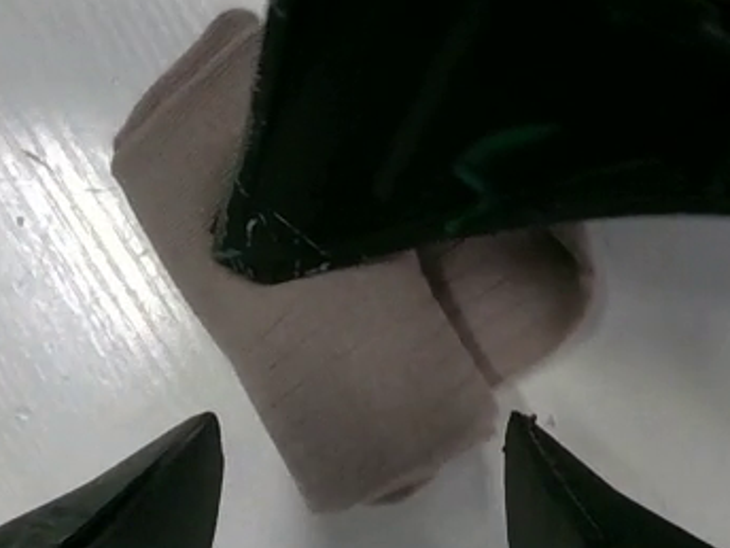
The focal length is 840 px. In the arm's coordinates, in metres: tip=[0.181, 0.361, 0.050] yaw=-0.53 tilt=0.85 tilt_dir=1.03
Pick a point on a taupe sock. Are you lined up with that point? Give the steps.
Taupe sock: at (368, 366)
Where the gripper would land if it went straight down: (362, 421)
Error right in the picture ≈ 0.001 m
Error up in the picture ≈ 0.011 m
Picture right, in the arm's axes = (cos(yaw), sin(yaw)) = (cos(-0.53), sin(-0.53)) = (0.863, -0.506)
Picture up, in the arm's axes = (-sin(yaw), cos(yaw)) = (0.506, 0.863)
Move = error right × picture right + error up × picture up = 0.001 × (0.863, -0.506) + 0.011 × (0.506, 0.863) = (0.006, 0.009) m
Goal = tip + move = (0.181, 0.361) + (0.006, 0.009) = (0.187, 0.370) m
Length of the move = √(0.006² + 0.009²) = 0.011 m
Lined up (within 0.02 m)? 0.011 < 0.02, so yes
